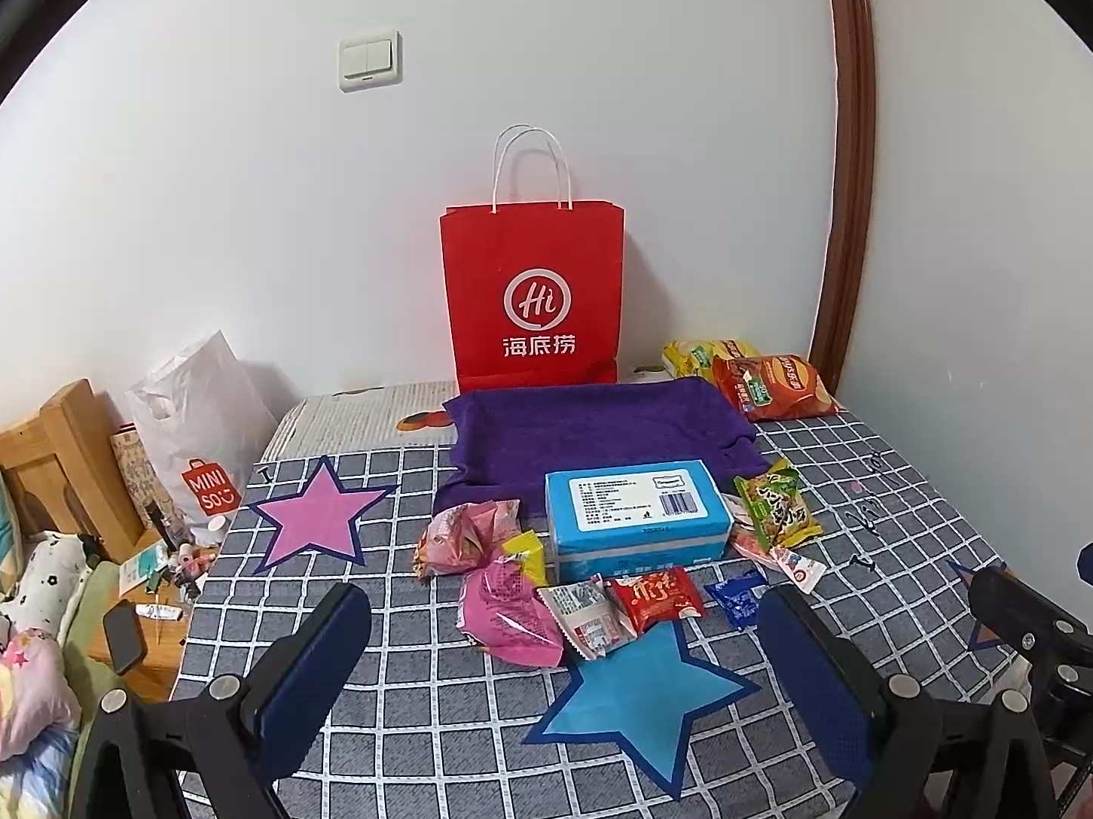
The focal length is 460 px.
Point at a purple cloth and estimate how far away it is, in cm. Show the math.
Position in the image: (517, 436)
Endpoints: (451, 456), (754, 437)
Size in the image = sqrt((754 - 451)^2 + (456 - 437)^2) = 304 px
Actual size: about 35.2 cm
Distance = focal length * actual size / size in the image = 460 * 35.2 / 304 = 53.3 cm
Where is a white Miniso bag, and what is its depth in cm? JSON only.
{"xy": [203, 423], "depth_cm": 50.2}
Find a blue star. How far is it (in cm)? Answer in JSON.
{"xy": [638, 698], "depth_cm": 30.0}
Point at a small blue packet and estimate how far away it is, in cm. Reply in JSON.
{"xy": [738, 596], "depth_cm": 36.0}
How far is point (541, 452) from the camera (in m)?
0.548
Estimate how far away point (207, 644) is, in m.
0.300
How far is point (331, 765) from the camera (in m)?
0.239
